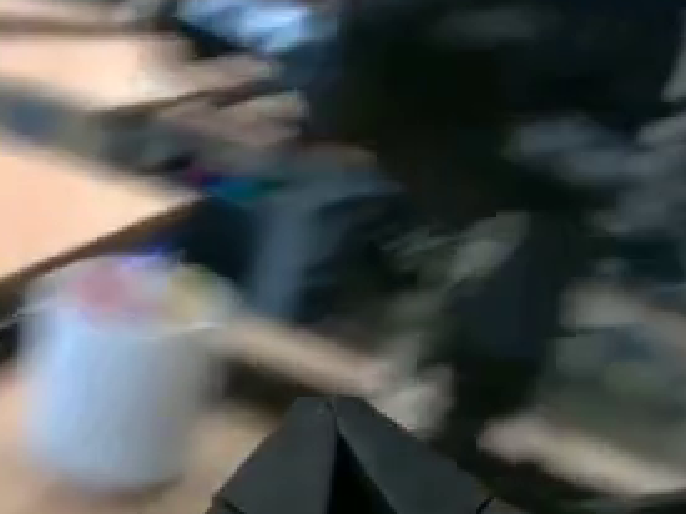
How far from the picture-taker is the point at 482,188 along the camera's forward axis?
244mm

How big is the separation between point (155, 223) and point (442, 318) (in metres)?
0.65

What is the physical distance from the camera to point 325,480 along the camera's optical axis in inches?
3.04

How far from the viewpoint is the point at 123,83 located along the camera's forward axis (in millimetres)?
2391

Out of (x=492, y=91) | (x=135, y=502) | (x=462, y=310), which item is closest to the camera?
(x=492, y=91)

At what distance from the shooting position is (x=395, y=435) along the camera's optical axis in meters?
0.09

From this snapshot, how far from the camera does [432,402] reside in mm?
663

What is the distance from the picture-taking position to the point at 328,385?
757 millimetres

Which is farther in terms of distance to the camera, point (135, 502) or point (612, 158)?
point (135, 502)

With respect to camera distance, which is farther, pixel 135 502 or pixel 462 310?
pixel 462 310

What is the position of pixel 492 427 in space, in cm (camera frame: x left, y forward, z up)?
(-11.5, 63.9, -13.4)

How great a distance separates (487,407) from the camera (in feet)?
2.06

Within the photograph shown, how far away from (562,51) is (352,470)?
195 mm

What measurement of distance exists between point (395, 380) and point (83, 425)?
321mm

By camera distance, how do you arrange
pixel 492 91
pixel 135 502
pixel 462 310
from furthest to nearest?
pixel 462 310 > pixel 135 502 > pixel 492 91

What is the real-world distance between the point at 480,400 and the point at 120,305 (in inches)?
10.99

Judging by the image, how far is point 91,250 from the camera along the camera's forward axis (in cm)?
101.4

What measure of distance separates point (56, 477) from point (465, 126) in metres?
0.41

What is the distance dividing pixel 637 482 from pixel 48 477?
1.692 feet

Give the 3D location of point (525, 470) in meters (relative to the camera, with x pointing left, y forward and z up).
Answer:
(-0.149, 0.680, -0.178)

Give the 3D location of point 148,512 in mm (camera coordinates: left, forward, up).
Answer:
(129, 520, -170)

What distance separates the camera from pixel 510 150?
24.1cm
